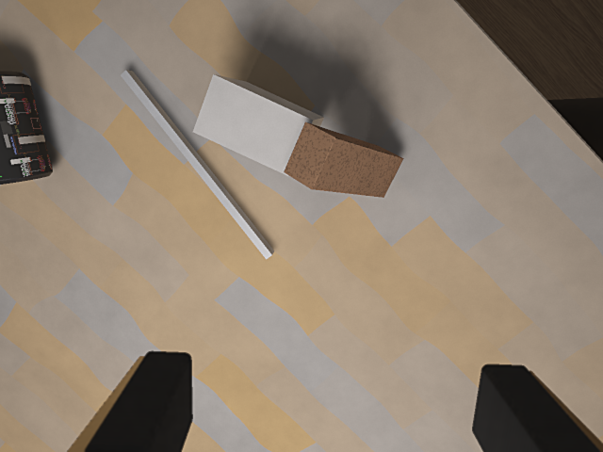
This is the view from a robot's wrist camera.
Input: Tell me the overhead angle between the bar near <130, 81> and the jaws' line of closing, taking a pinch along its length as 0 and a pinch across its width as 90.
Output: 50 deg
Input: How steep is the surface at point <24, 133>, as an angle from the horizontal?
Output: 72 deg
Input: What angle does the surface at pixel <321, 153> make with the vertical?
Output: 61 deg
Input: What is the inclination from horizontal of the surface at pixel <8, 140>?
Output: 44 deg
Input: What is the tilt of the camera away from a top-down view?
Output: 17 deg
